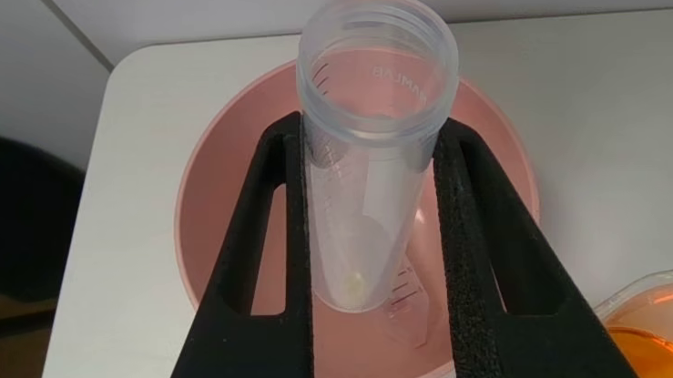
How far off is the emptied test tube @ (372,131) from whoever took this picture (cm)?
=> From the lens, the emptied test tube @ (372,131) is about 11.0 centimetres away.
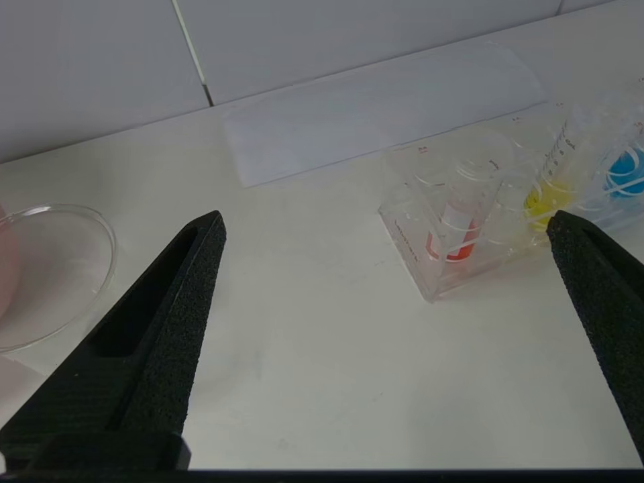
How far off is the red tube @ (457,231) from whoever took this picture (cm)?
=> From the lens, the red tube @ (457,231) is about 24.9 centimetres away.
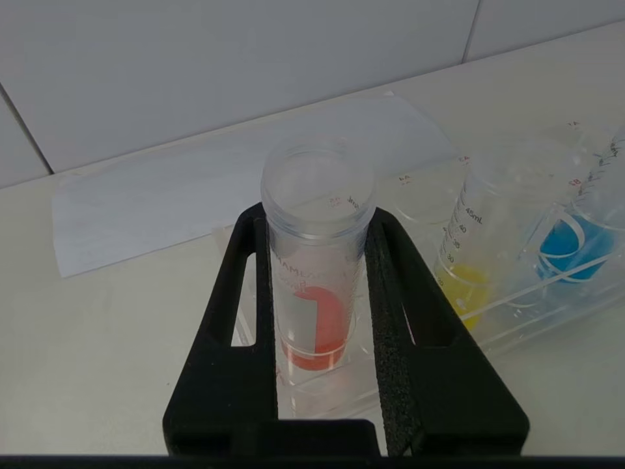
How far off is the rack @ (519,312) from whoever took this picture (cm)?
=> From the lens, the rack @ (519,312) is about 24.7 centimetres away.
